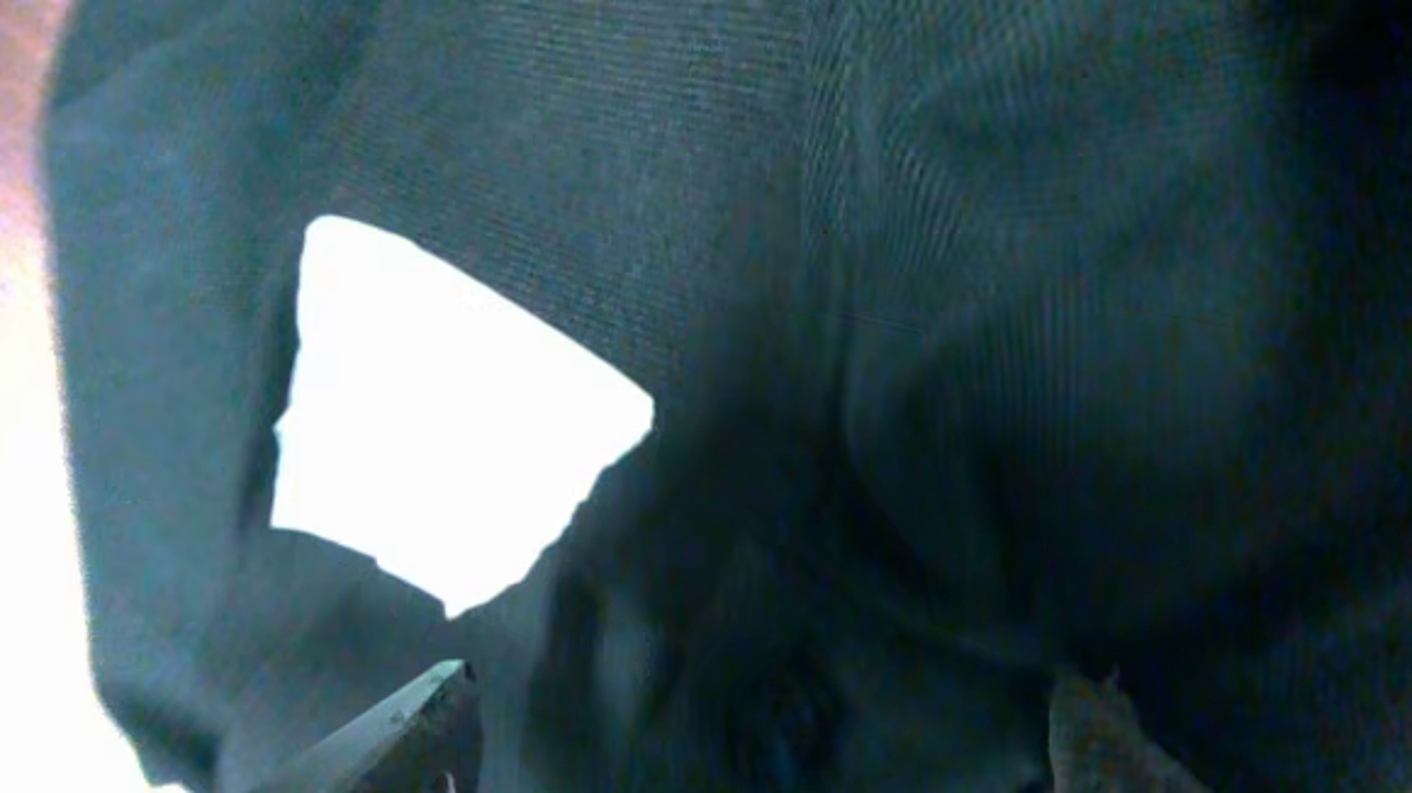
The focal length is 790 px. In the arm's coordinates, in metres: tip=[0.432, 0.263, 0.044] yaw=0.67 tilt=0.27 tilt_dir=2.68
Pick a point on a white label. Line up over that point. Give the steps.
White label: at (456, 426)
Where the gripper would land: (775, 647)
Error right in the picture ≈ -0.052 m
Error up in the picture ≈ 0.030 m
Picture right, in the arm's axes = (cos(yaw), sin(yaw)) = (cos(0.67), sin(0.67)) = (0.784, 0.621)
Picture up, in the arm's axes = (-sin(yaw), cos(yaw)) = (-0.621, 0.784)
Move = error right · picture right + error up · picture up = -0.052 · (0.784, 0.621) + 0.030 · (-0.621, 0.784) = (-0.059, -0.009) m
Goal = tip + move = (0.432, 0.263) + (-0.059, -0.009) = (0.373, 0.254) m
Distance to move = √((-0.059)² + (-0.009)²) = 0.060 m
Lined up to begin with (within 0.02 m)? 0.060 ≥ 0.02, so no
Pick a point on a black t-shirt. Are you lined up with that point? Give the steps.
Black t-shirt: at (1050, 278)
Where the gripper would land: (775, 647)
Error right in the picture ≈ 0.035 m
Error up in the picture ≈ 0.052 m
Picture right, in the arm's axes = (cos(yaw), sin(yaw)) = (cos(0.67), sin(0.67)) = (0.784, 0.621)
Picture up, in the arm's axes = (-sin(yaw), cos(yaw)) = (-0.621, 0.784)
Move = error right · picture right + error up · picture up = 0.035 · (0.784, 0.621) + 0.052 · (-0.621, 0.784) = (-0.005, 0.063) m
Goal = tip + move = (0.432, 0.263) + (-0.005, 0.063) = (0.427, 0.326) m
Distance to move = √((-0.005)² + 0.063²) = 0.063 m
Lined up (within 0.02 m)? 0.063 ≥ 0.02, so no
